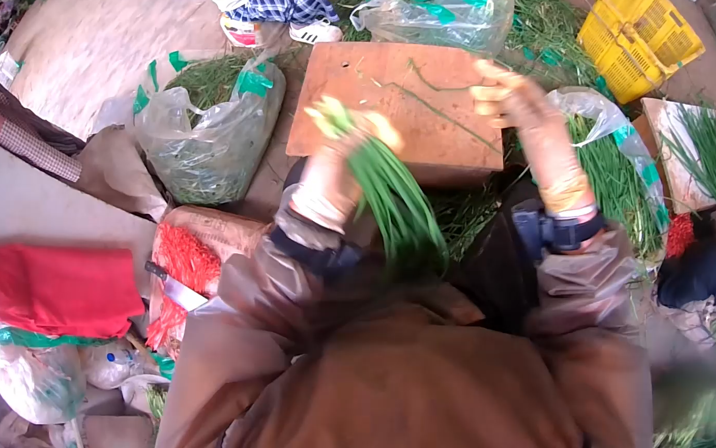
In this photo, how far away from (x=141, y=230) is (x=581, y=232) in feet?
3.54

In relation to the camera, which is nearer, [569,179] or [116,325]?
[569,179]

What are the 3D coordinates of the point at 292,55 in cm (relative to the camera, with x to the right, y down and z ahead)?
(-28.2, -67.9, 115.4)

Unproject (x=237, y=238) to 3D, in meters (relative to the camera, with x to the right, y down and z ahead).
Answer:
(-0.330, 0.047, 0.831)

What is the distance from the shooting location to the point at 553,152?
0.26 meters

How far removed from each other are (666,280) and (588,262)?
2.929ft

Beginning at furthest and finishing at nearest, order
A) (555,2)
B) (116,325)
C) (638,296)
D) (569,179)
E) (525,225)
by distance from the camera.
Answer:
(555,2), (638,296), (116,325), (525,225), (569,179)

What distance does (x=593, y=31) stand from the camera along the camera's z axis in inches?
36.06

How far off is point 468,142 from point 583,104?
0.41 meters

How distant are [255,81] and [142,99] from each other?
364mm

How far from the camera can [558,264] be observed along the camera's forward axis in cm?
28.5

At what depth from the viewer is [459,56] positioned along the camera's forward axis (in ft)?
2.50

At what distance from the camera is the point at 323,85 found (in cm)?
76.5

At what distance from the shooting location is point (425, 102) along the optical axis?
2.408 ft

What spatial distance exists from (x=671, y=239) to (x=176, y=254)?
148.9 centimetres

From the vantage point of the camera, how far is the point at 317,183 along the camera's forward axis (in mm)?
340

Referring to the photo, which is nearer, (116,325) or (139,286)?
(116,325)

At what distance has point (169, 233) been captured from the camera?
2.704 feet

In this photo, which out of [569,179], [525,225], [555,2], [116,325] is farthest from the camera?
[555,2]

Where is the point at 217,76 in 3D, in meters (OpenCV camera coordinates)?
(-0.492, -0.484, 0.926)

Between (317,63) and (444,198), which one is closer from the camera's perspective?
(317,63)

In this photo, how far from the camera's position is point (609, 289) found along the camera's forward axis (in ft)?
0.83

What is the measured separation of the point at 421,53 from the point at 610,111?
1.821ft
